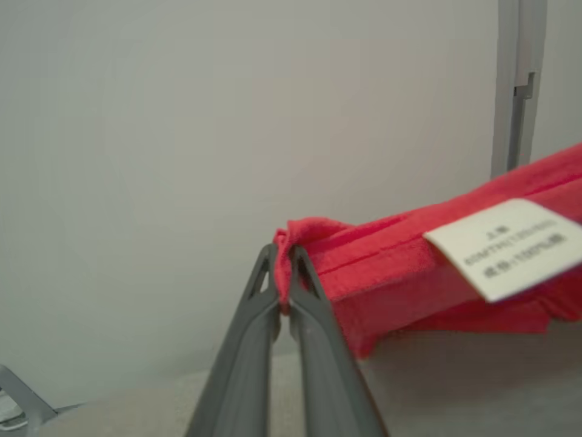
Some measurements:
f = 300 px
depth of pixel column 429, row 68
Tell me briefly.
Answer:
That's 14.8 inches.
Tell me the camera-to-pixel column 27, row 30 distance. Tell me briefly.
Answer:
Roughly 12.5 inches.
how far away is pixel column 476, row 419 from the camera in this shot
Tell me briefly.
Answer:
Somewhere near 7.1 inches.
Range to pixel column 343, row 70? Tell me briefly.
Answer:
It's about 14.6 inches away.
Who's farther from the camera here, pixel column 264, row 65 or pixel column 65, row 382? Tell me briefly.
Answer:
My answer is pixel column 65, row 382.
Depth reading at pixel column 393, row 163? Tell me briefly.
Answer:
Approximately 16.8 inches.
